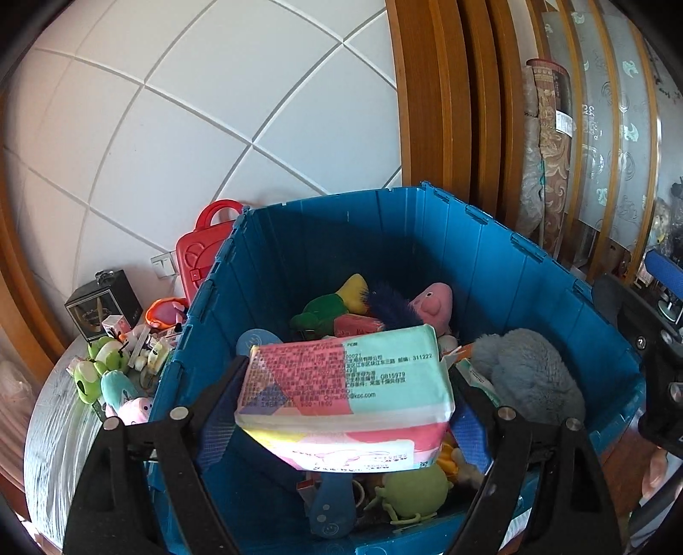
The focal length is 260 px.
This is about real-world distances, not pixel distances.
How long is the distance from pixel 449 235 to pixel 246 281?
1.150 feet

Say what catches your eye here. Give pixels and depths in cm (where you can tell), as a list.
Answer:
- blue storage bin [384, 239]: 57.6 cm
- black box [102, 303]
- red toy case [200, 256]: 57.6 cm
- tabletop [55, 427]

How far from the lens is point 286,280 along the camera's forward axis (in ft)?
1.91

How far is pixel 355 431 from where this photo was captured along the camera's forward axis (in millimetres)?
81

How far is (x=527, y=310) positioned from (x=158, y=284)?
953 millimetres

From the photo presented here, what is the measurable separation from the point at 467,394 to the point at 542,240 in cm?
116.3

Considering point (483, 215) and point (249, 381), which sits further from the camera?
point (483, 215)

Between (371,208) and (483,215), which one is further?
(371,208)

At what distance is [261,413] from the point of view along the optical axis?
8.8 cm

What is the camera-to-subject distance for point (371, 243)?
0.58 meters

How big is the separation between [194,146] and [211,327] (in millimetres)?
608

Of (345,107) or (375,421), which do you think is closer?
(375,421)

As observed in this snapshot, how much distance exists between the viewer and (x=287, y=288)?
0.59 m

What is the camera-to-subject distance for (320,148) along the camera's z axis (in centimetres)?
67.0

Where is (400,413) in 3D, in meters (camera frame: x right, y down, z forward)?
(0.019, 0.040, 0.077)

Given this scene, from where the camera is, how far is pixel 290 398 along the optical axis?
90 mm

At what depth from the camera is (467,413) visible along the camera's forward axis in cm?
7.7

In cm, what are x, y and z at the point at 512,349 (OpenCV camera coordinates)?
(17.2, 6.1, 21.7)
